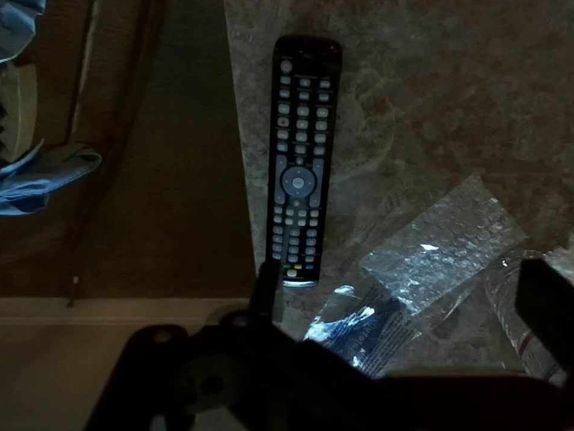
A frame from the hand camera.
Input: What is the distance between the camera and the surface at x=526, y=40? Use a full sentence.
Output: The camera sees the surface at x=526, y=40 at a depth of 306 mm.
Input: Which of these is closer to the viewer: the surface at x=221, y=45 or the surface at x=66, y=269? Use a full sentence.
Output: Of the surface at x=221, y=45 and the surface at x=66, y=269, the lower depth value goes to the surface at x=221, y=45.
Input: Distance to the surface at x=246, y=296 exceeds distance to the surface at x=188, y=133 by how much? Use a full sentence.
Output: The difference in camera distance, the surface at x=246, y=296 minus the surface at x=188, y=133, is 162 mm.
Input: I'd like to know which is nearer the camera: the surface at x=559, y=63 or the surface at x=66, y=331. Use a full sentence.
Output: When the surface at x=559, y=63 and the surface at x=66, y=331 are compared by distance to the camera, the closer is the surface at x=559, y=63.
